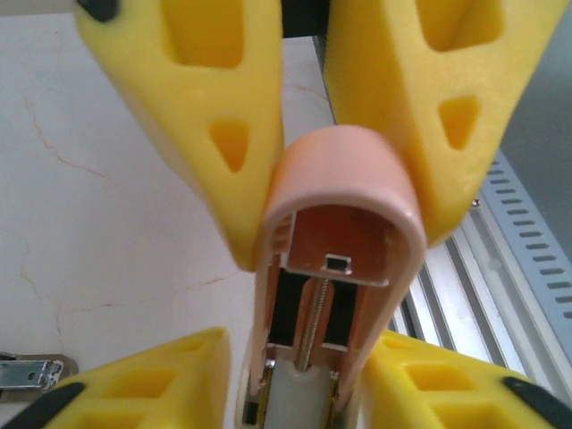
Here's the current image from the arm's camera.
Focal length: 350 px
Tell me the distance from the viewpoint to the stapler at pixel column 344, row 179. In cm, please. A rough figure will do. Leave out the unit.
4

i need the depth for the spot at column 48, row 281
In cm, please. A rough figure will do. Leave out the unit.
26

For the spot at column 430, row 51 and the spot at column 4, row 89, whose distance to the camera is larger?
spot at column 4, row 89

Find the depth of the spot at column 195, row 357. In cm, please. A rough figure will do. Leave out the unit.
7

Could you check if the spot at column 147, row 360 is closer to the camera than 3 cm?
nope

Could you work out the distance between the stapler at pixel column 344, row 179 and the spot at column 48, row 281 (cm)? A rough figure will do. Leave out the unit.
29

